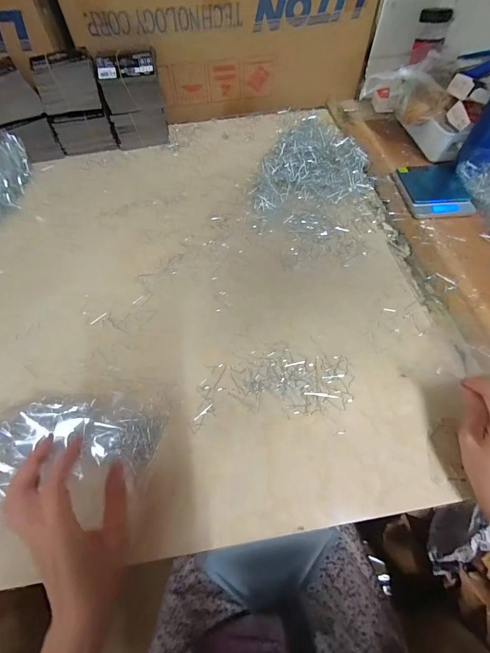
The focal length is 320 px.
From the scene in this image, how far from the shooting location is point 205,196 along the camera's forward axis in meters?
0.573

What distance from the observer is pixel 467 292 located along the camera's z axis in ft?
1.533

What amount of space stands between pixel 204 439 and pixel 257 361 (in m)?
0.113

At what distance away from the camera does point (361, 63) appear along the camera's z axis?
69.0 centimetres

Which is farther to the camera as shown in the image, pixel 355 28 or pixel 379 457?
pixel 355 28

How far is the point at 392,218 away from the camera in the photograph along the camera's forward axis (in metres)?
0.543

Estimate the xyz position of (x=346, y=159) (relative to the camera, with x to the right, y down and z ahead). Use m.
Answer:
(0.184, -0.301, 0.578)

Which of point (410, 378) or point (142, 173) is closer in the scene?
point (410, 378)

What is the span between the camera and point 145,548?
0.300 meters

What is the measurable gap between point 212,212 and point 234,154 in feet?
0.551

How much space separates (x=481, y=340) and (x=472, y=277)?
115 mm

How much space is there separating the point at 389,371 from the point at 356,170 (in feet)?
1.252

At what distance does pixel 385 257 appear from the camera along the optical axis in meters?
0.501

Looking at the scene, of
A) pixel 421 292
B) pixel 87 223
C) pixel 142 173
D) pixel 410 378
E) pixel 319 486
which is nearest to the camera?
pixel 319 486

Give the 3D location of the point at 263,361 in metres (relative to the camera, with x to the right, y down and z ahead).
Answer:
(0.023, 0.045, 0.406)

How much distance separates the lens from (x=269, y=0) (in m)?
0.567

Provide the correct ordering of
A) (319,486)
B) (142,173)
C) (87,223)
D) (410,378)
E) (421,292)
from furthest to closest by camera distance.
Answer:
1. (142,173)
2. (87,223)
3. (421,292)
4. (410,378)
5. (319,486)

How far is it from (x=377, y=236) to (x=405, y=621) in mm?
811

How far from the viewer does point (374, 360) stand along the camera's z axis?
1.345 ft

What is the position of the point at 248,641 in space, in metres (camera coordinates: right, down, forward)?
(0.004, 0.404, 0.409)

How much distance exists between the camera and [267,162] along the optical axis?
0.566 meters

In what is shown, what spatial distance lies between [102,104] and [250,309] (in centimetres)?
49.5

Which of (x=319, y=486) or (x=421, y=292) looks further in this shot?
(x=421, y=292)
